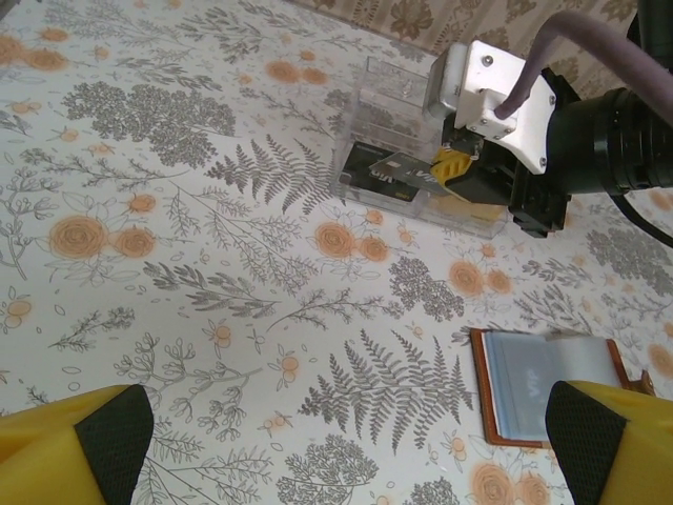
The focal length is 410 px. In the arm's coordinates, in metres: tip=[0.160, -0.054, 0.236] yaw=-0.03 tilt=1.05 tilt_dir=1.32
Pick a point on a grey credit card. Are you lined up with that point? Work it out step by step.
Grey credit card: pixel (403, 167)
Where the gripper would land if lowered vertically: (229, 470)
Gap right in the picture ~ 0.135 m
Gap up in the picture ~ 0.275 m
Picture right, in the arm's axes = (cos(yaw), sin(yaw)) = (cos(-0.03), sin(-0.03)) = (1.000, -0.030)
Picture up, in the arm's axes = (-sin(yaw), cos(yaw)) = (0.030, 1.000)
Move = gap right * picture right + gap up * picture up = 0.135 * (1.000, -0.030) + 0.275 * (0.030, 1.000) = (0.143, 0.271) m
New position = tip + move = (0.160, -0.054) + (0.143, 0.271) = (0.303, 0.217) m
Length of the move = sqrt(0.143**2 + 0.271**2) = 0.306 m
Lined up (within 0.02 m)? 0.306 >= 0.02, so no
